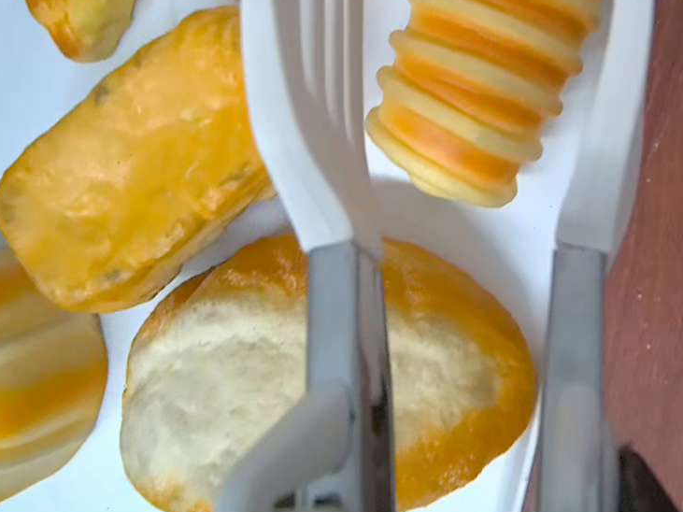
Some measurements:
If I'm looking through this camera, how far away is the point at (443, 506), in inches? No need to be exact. Approx. 10 in
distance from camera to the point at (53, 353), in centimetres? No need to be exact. Approx. 27 cm
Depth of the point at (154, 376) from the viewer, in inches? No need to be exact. Approx. 9 in
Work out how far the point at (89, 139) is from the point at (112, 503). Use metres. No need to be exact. Approx. 0.15 m
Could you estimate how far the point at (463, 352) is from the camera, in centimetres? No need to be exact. Approx. 20 cm
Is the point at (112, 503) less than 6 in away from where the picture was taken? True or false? False
